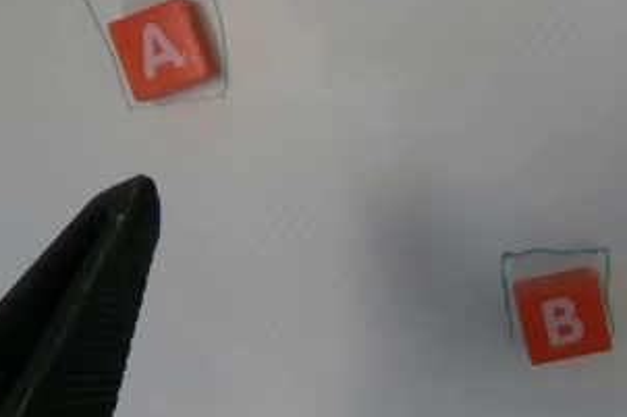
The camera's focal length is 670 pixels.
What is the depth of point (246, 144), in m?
0.26
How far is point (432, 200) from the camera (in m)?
0.26
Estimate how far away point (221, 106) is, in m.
0.26
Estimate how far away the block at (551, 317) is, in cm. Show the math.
True span: about 3.0 cm
Endpoints: (521, 324), (605, 307)
Span in the image = sqrt((605 - 521)^2 + (324 - 307)^2) = 86 px
Distance = focal length * true span / span in the image = 670 * 3.0 / 86 = 23.4 cm
